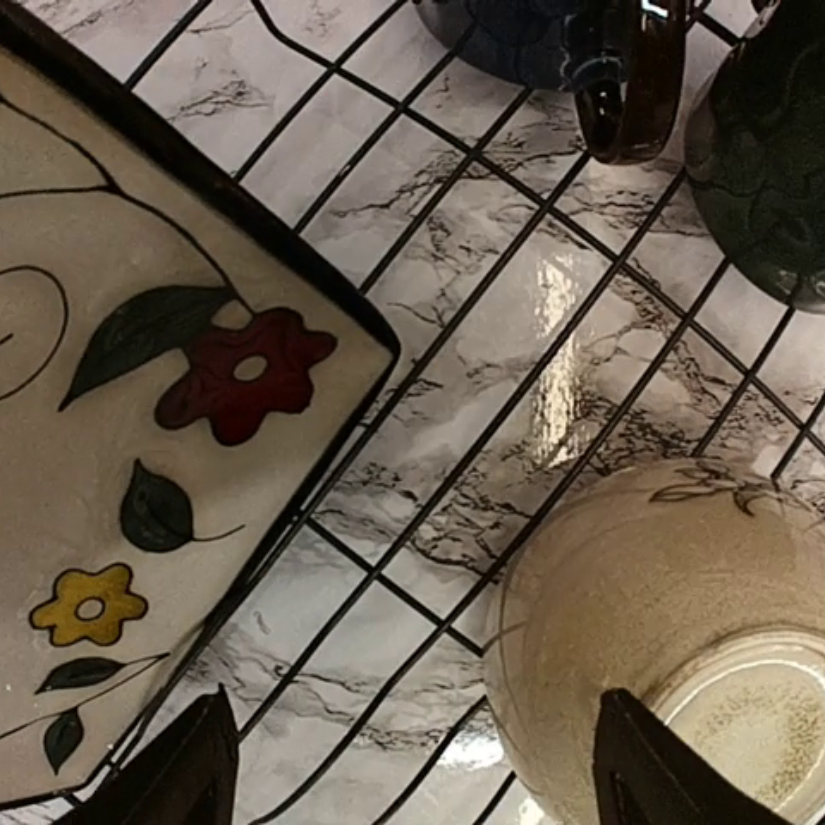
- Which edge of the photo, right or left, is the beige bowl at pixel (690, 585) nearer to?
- Right
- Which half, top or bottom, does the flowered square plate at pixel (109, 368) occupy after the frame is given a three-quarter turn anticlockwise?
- Top
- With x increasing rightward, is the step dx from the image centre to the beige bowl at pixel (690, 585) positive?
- Yes
